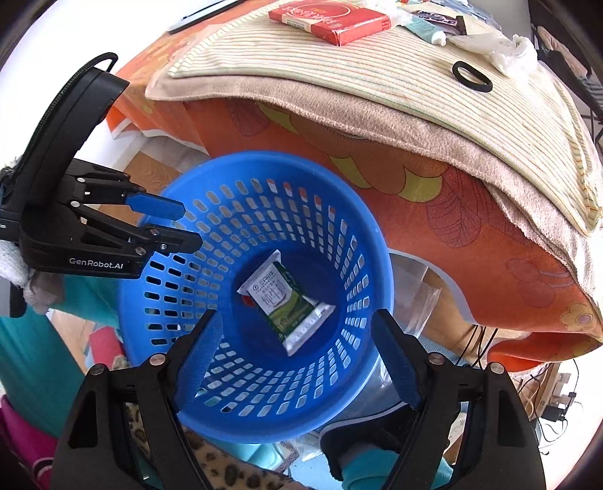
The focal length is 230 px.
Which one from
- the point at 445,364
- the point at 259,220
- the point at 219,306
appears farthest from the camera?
the point at 219,306

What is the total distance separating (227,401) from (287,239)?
0.806ft

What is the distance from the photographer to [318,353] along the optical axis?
12.50 inches

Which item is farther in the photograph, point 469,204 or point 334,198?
point 334,198

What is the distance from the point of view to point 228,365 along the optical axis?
27.6cm

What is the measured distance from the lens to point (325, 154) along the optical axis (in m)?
0.206

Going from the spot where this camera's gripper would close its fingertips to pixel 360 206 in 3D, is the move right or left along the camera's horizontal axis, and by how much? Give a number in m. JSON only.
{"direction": "right", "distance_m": 0.046}

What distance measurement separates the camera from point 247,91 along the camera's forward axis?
153 millimetres

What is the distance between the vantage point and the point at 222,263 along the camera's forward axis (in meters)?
0.345

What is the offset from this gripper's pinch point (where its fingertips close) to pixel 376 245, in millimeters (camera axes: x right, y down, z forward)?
(54, -40, 24)

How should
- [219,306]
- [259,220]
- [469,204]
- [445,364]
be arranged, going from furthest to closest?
[219,306] → [259,220] → [469,204] → [445,364]

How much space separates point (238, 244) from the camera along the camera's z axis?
342 mm

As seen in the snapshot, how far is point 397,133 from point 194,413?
0.843 ft

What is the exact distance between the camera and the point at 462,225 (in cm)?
14.9

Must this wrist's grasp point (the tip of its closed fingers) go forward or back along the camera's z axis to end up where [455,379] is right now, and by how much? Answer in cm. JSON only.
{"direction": "back", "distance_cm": 7.4}

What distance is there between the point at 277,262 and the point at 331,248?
91 millimetres

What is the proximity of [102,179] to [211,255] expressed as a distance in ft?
0.638

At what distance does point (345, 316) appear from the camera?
1.051 feet

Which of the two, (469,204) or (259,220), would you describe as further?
(259,220)

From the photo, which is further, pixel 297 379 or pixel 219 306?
pixel 219 306

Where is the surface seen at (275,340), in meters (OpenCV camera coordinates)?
(-0.034, 0.144, 0.350)

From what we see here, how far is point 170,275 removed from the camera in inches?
9.93

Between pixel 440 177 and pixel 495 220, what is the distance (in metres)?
0.053

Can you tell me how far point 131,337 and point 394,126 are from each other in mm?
275

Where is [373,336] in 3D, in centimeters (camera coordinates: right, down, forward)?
(3.9, 4.3, 10.7)

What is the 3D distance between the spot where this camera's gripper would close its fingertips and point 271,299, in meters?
0.207

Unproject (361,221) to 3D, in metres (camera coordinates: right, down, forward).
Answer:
(0.047, -0.021, 0.162)
